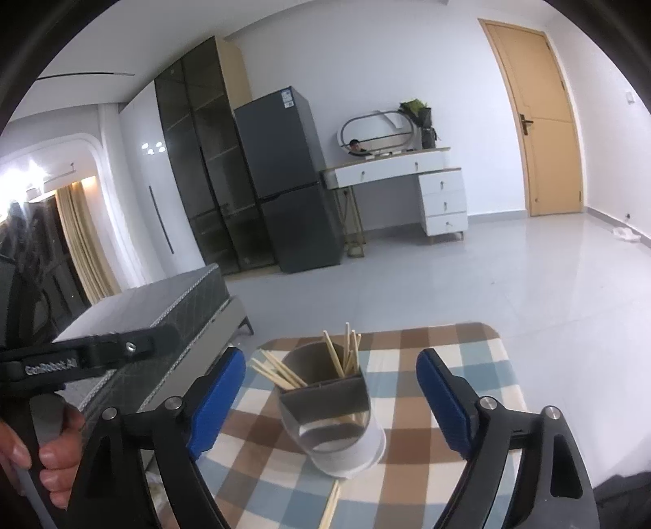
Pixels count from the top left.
Please tell me whether the point at (369,261) or the point at (332,456) is farther from the camera. point at (369,261)
Between the point at (332,456) and the point at (221,246), how far is it in meters? 2.19
Tell me the distance from the camera to the point at (269,397). (in meters) 0.46
In this picture, how far from the camera is the point at (276,271) in meters? 2.12
Next: the point at (221,246) or the point at (321,163), which is closer to the camera? point at (321,163)
How far does the point at (494,208) sit from the point at (321,163) in meters? 1.66
What is the true 3D distance from the point at (369,261) to the point at (276,271) in meters? 0.81
What distance is the point at (494,208) from the camera at in meters? 1.96
